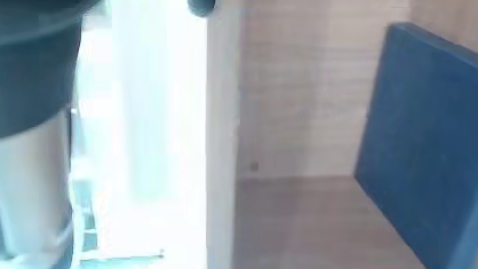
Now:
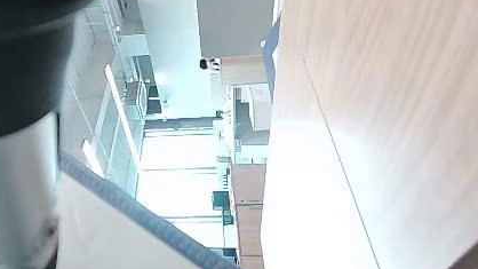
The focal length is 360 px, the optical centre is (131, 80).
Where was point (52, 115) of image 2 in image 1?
on the gripper
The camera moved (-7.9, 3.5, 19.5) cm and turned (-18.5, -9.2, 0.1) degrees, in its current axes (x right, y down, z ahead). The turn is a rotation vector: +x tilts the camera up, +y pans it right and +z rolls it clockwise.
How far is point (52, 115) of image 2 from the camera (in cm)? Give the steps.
Same point in image 1: it moves with the camera, so can't triangulate
Depth: about 7.9 cm
